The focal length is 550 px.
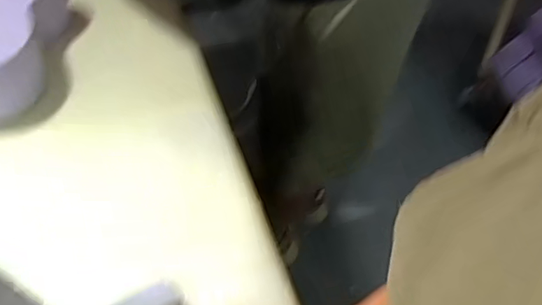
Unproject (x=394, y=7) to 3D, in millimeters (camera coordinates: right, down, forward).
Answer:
(184, -214, 829)

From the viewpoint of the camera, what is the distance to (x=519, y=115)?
0.212 meters

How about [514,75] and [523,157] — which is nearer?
[523,157]

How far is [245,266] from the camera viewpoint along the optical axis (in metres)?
0.536

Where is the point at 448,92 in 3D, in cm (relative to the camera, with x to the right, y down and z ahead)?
(52.8, -17.6, 164.4)

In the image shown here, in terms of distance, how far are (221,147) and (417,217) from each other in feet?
1.245

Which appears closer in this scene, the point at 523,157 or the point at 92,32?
the point at 523,157

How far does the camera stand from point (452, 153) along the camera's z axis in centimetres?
169.6

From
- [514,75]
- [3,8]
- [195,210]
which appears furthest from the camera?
[514,75]

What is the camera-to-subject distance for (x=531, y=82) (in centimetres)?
142.3

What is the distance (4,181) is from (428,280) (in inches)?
19.62

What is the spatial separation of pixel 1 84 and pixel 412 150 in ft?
4.173

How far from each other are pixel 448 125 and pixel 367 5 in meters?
0.948

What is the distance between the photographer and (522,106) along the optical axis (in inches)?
8.30

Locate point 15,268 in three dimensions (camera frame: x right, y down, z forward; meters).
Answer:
(-0.261, 0.118, 0.556)

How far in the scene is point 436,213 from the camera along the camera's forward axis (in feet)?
0.784

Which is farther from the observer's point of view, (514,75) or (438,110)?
(438,110)

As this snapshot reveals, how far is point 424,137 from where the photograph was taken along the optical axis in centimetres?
166.8

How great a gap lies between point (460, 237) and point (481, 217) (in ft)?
0.042

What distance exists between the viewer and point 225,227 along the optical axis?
0.572 meters

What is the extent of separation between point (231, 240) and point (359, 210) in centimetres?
94.6

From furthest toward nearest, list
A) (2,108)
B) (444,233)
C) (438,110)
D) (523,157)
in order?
(438,110), (2,108), (444,233), (523,157)

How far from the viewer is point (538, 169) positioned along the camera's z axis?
0.195m
